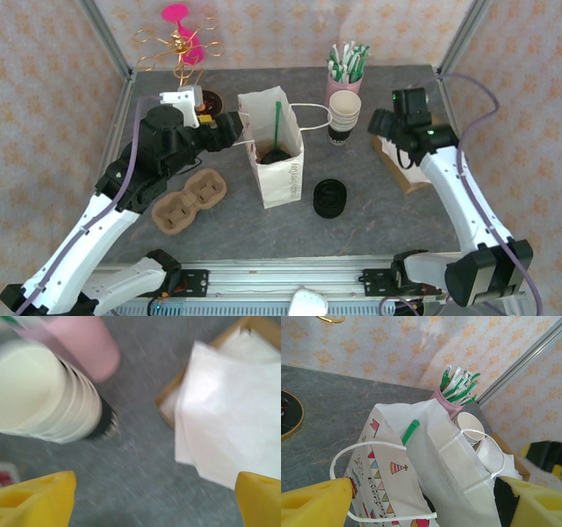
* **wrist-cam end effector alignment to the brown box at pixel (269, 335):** Right: 18 centimeters, up: 5 centimeters
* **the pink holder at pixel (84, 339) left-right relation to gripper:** Left
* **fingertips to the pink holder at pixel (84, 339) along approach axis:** 22 centimeters
